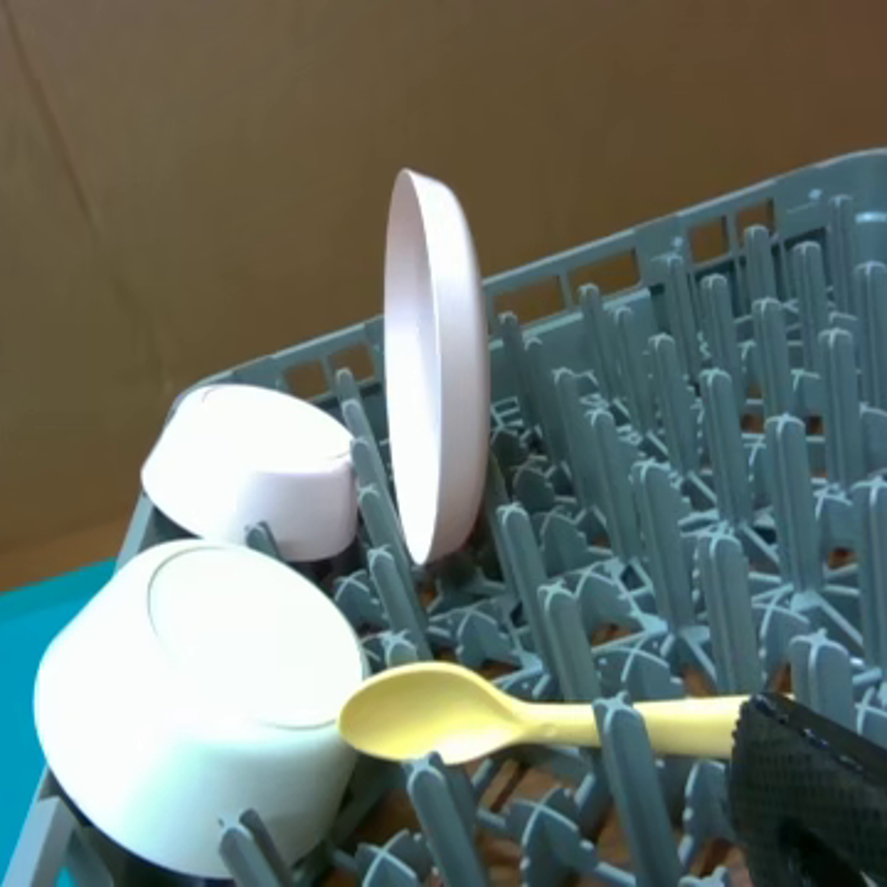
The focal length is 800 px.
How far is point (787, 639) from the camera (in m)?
0.302
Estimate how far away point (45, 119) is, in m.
0.530
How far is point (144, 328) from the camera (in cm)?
59.5
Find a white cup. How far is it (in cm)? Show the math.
Position in the image: (203, 666)
Edges: (91, 599), (331, 823)
Span in the image = √((331 - 91)² + (823 - 599)²) = 328 px
True span ≈ 11.0 cm
Distance = focal length × true span / span in the image = 800 × 11.0 / 328 = 26.8 cm
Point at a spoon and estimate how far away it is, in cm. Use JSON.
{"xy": [429, 710], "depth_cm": 25.2}
